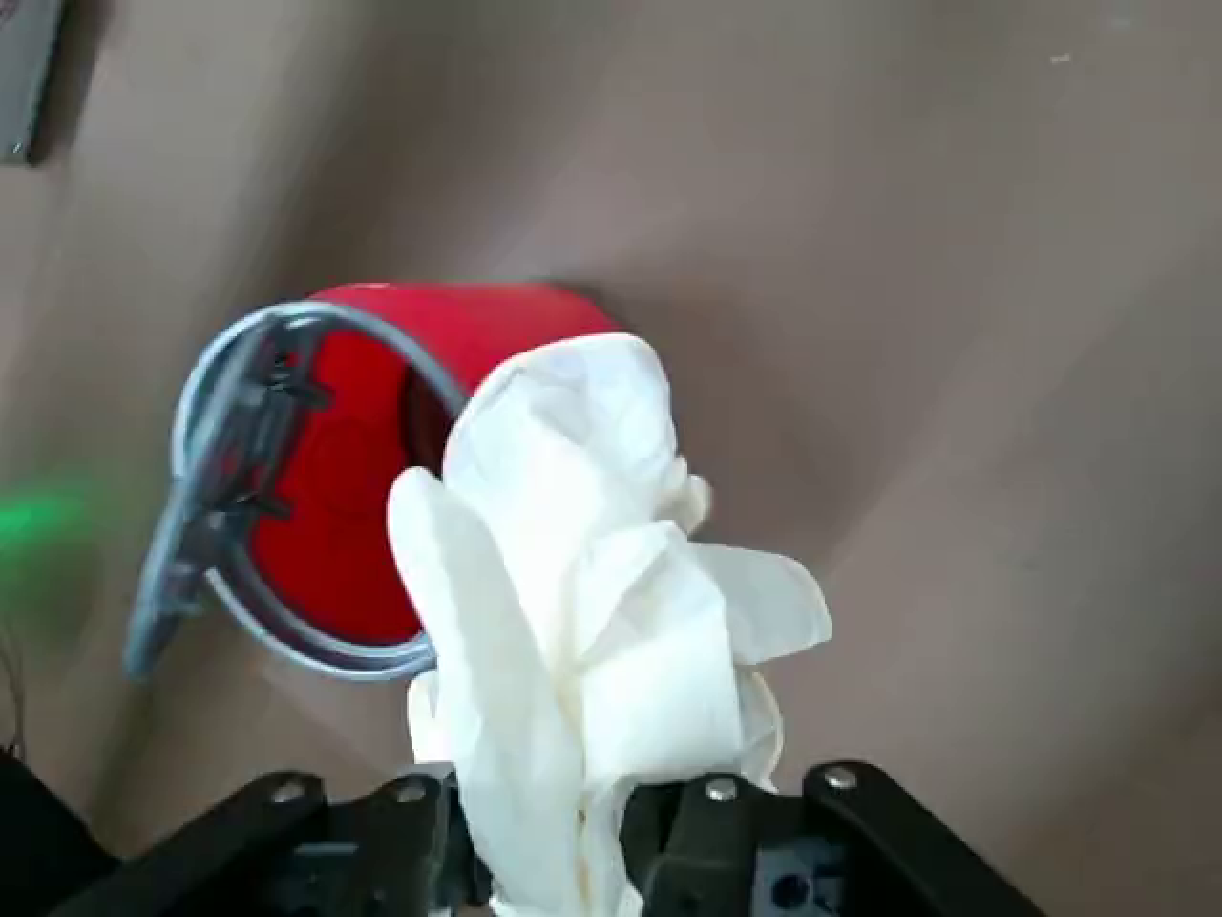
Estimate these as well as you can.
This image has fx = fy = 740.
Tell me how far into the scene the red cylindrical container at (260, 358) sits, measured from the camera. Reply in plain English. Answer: The red cylindrical container at (260, 358) sits about 0.305m away.
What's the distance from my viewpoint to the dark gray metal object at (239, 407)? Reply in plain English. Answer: It's roughly 0.308m from the lens.
